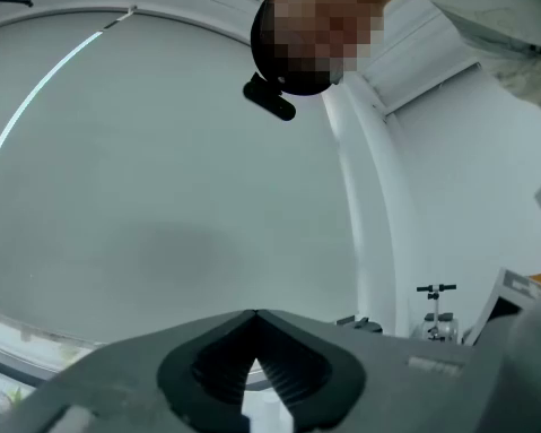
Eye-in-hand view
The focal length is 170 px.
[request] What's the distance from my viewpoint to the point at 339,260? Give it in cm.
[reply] ~84.5 cm.
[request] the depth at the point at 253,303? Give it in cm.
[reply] ~53.8 cm.
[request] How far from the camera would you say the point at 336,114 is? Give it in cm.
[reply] ~123.0 cm.
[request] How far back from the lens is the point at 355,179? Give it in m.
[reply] ~1.047 m.
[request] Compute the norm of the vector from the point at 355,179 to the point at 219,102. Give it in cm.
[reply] ~89.9 cm.
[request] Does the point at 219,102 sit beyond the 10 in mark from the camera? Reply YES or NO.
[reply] YES.
